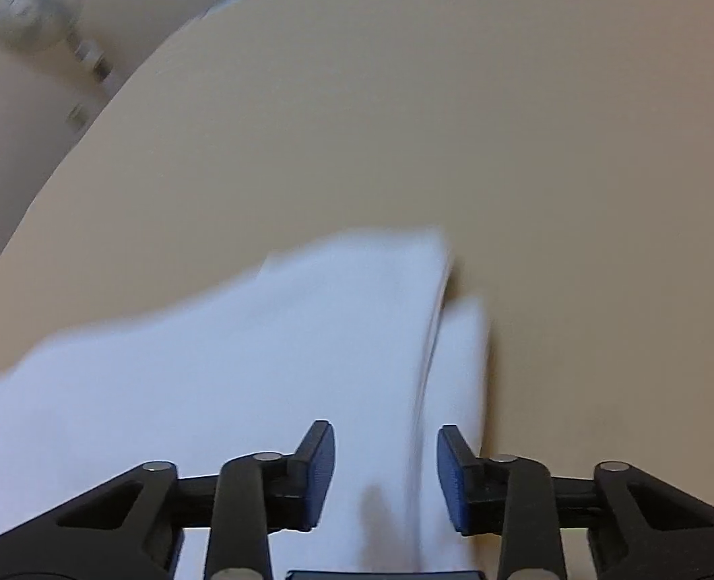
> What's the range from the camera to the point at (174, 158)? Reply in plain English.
The picture puts the point at (174, 158) at a depth of 630mm.
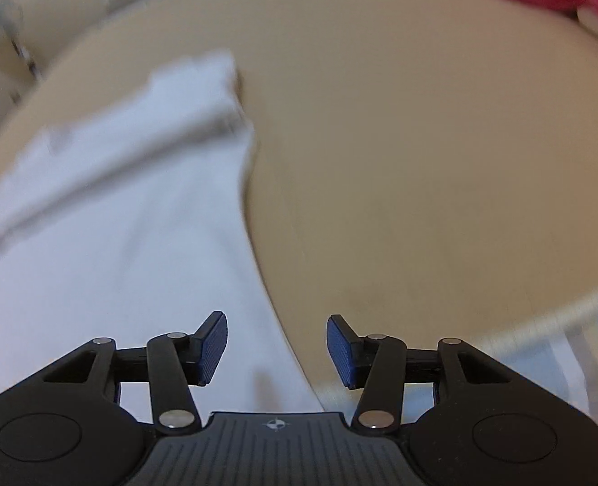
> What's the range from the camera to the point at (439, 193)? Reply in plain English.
The picture puts the point at (439, 193) at a depth of 254mm.
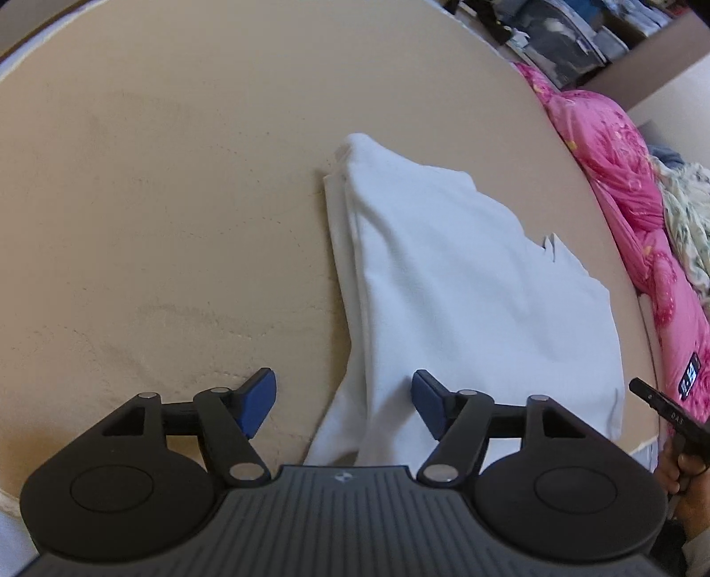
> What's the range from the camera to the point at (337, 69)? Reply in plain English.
The picture puts the point at (337, 69) at a depth of 318mm.
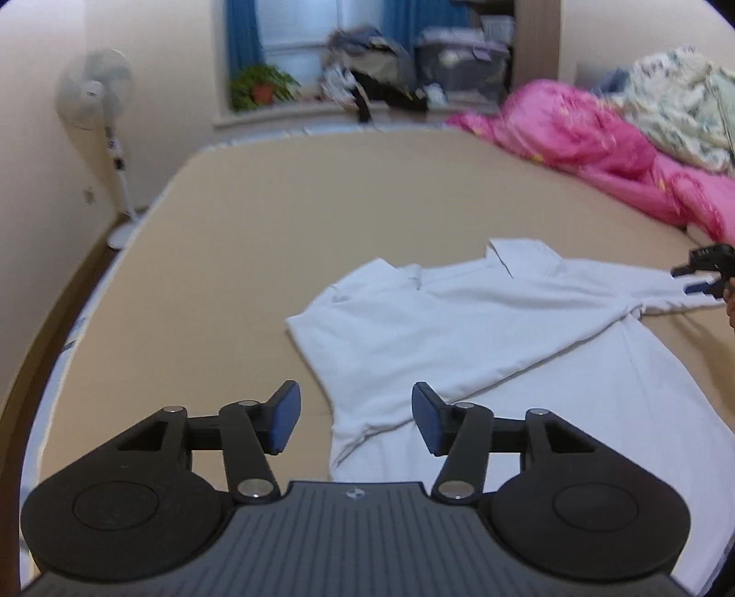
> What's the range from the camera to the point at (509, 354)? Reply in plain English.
The picture puts the point at (509, 354) at a depth of 346mm.
